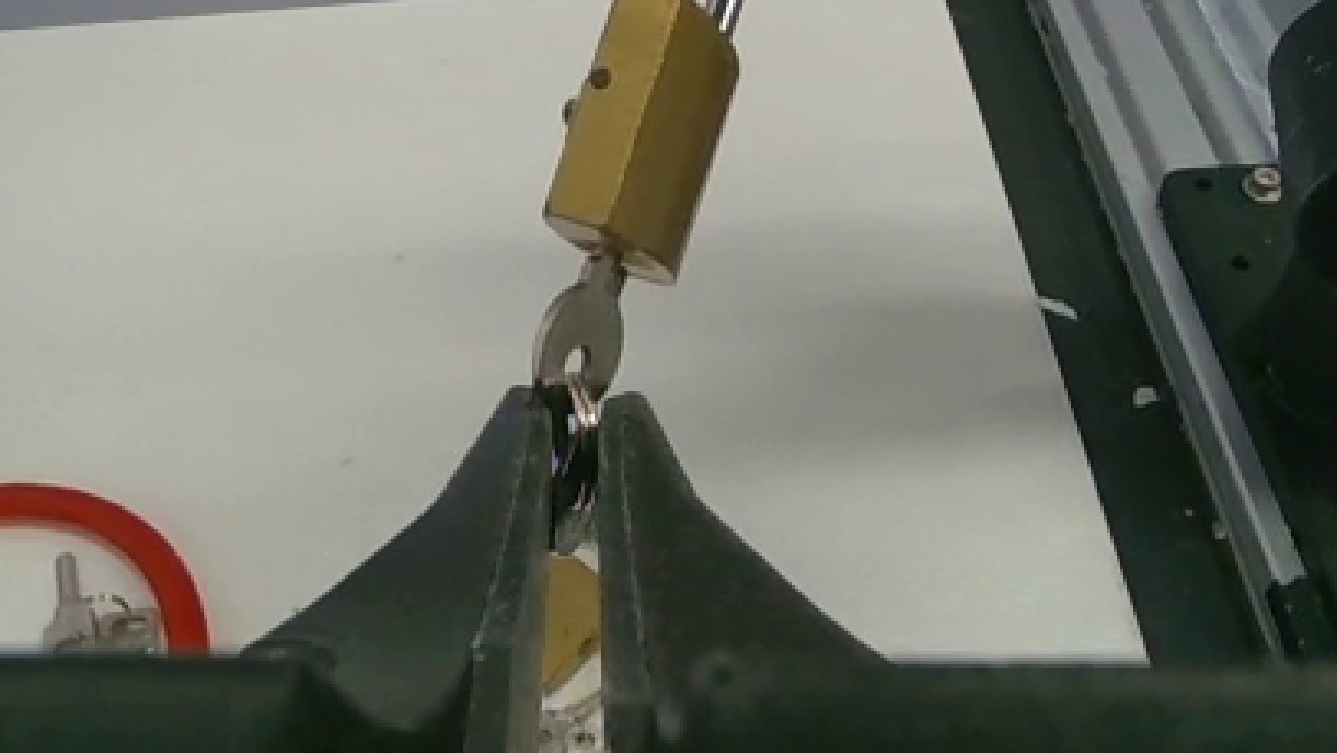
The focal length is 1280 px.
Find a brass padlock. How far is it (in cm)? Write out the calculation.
Position in the image: (648, 110)
Edges: (569, 106), (714, 151)
Apparent span = √((714 − 569)² + (151 − 106)²) = 152 px
Real span ≈ 1.7 cm
Distance from the camera = focal length × real span ÷ apparent span = 1280 × 1.7 ÷ 152 = 14.3 cm
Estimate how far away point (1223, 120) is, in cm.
51.4
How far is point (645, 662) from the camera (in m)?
0.073
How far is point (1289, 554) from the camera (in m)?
0.388
